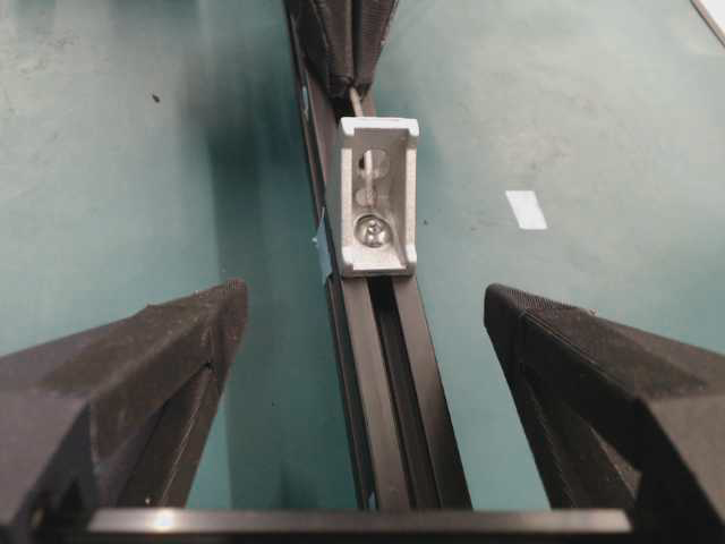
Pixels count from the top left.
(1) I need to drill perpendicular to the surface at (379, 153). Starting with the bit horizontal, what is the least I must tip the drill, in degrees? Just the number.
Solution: 3
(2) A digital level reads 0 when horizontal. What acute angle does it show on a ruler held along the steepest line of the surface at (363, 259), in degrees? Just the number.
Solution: 1
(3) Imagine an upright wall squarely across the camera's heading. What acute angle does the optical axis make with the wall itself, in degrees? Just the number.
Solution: 38
